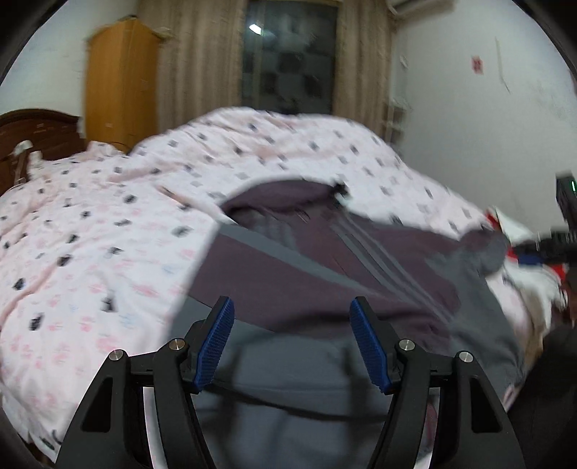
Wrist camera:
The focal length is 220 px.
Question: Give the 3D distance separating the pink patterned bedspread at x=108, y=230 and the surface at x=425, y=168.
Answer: They're about 6.9 feet apart.

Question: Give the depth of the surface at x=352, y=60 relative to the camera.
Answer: Estimated at 5.0 feet.

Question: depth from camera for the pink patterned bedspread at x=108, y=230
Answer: Looks like 1.1 feet.

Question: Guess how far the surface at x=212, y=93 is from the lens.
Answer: Looks like 5.3 feet.

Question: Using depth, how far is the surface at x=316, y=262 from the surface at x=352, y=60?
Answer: Roughly 7.5 feet.

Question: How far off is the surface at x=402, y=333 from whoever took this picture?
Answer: It's roughly 0.6 feet from the lens.

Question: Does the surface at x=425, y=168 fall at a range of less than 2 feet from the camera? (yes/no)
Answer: no

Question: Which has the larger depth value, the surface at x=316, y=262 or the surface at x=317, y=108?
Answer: I'd go with the surface at x=317, y=108.

